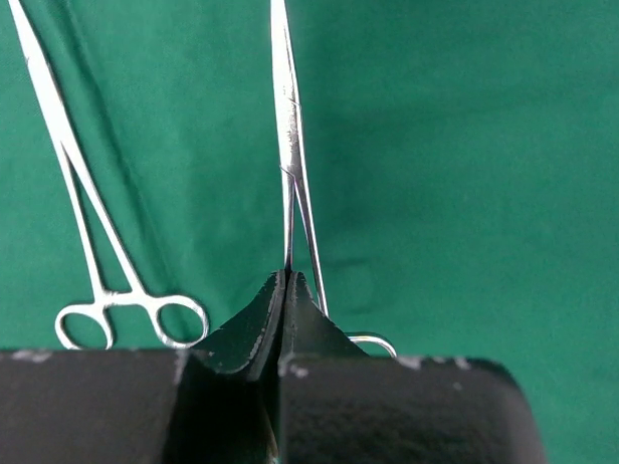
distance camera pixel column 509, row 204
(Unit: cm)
about 17.7 centimetres
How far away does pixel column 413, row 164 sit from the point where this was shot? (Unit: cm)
about 16.7 centimetres
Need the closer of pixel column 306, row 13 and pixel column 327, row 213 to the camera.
pixel column 306, row 13
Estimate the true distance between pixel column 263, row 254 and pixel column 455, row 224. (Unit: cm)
about 8.8 centimetres
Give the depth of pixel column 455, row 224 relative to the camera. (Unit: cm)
about 18.0 centimetres
